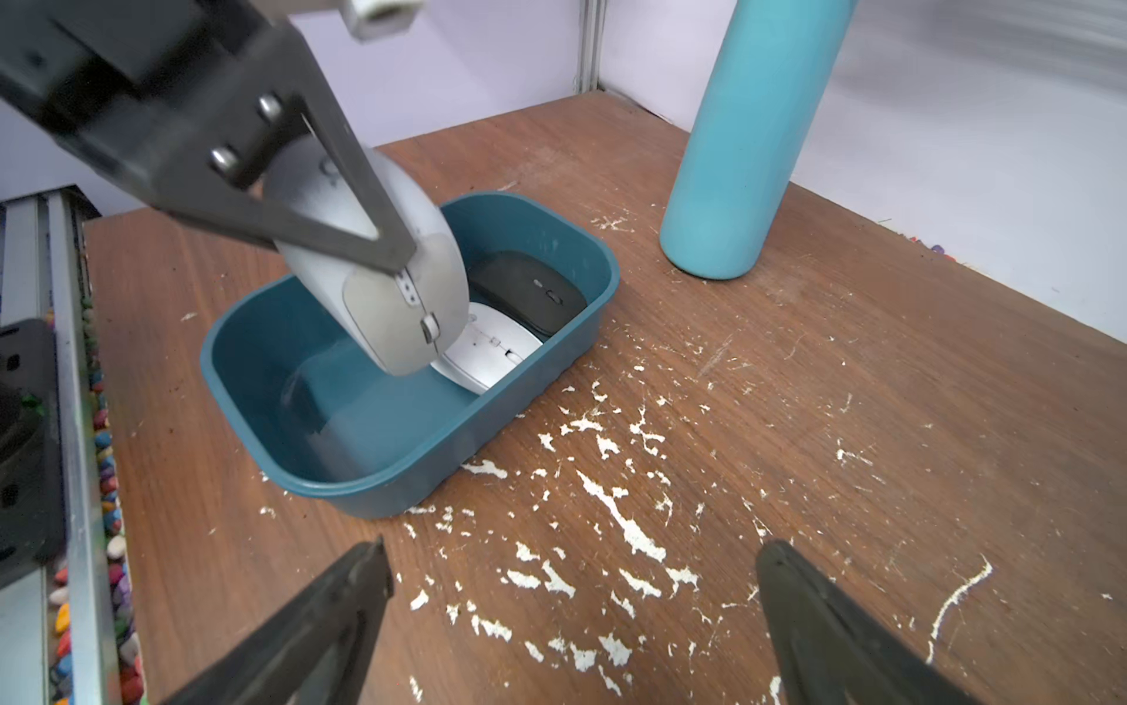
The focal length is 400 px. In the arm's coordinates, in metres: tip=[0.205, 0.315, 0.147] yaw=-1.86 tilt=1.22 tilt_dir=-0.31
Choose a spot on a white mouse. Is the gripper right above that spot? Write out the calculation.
White mouse: at (495, 343)
Going straight down, the gripper lands at: (548, 660)
Gap right in the image ~ -0.044 m
Gap up in the image ~ 0.158 m
Image right, in the arm's axes = (cos(yaw), sin(yaw)) = (cos(-1.86), sin(-1.86)) = (-0.285, -0.958)
Image up, in the arm's axes = (-sin(yaw), cos(yaw)) = (0.958, -0.285)
Move = gap right * image right + gap up * image up = -0.044 * (-0.285, -0.958) + 0.158 * (0.958, -0.285) = (0.164, -0.003) m
New position = tip + move = (0.205, 0.315) + (0.164, -0.003) = (0.369, 0.312) m
Distance to move = sqrt(0.164**2 + (-0.003)**2) = 0.164 m
Lined up (within 0.02 m)? 0.164 >= 0.02, so no
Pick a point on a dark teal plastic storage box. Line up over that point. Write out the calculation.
Dark teal plastic storage box: at (358, 436)
Going straight down, the gripper lands at: (548, 660)
Gap right in the image ~ -0.126 m
Gap up in the image ~ 0.105 m
Image right, in the arm's axes = (cos(yaw), sin(yaw)) = (cos(-1.86), sin(-1.86)) = (-0.285, -0.958)
Image up, in the arm's axes = (-sin(yaw), cos(yaw)) = (0.958, -0.285)
Move = gap right * image right + gap up * image up = -0.126 * (-0.285, -0.958) + 0.105 * (0.958, -0.285) = (0.137, 0.091) m
New position = tip + move = (0.205, 0.315) + (0.137, 0.091) = (0.342, 0.406) m
Distance to move = sqrt(0.137**2 + 0.091**2) = 0.164 m
Lined up before moving (within 0.02 m)? 0.164 >= 0.02, so no
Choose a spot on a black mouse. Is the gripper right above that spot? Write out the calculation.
Black mouse: at (522, 287)
Going straight down, the gripper lands at: (548, 660)
Gap right in the image ~ -0.030 m
Gap up in the image ~ 0.221 m
Image right, in the arm's axes = (cos(yaw), sin(yaw)) = (cos(-1.86), sin(-1.86)) = (-0.285, -0.958)
Image up, in the arm's axes = (-sin(yaw), cos(yaw)) = (0.958, -0.285)
Move = gap right * image right + gap up * image up = -0.030 * (-0.285, -0.958) + 0.221 * (0.958, -0.285) = (0.220, -0.034) m
New position = tip + move = (0.205, 0.315) + (0.220, -0.034) = (0.425, 0.281) m
Distance to move = sqrt(0.220**2 + (-0.034)**2) = 0.223 m
Lined up (within 0.02 m)? 0.223 >= 0.02, so no
